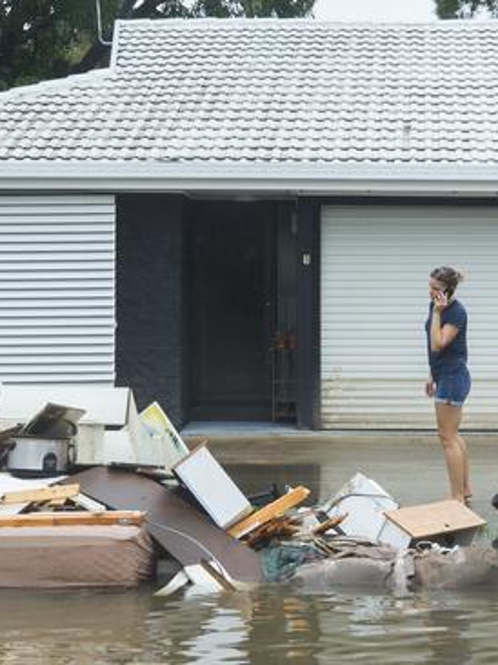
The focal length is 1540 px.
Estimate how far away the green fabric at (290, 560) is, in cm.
951.2
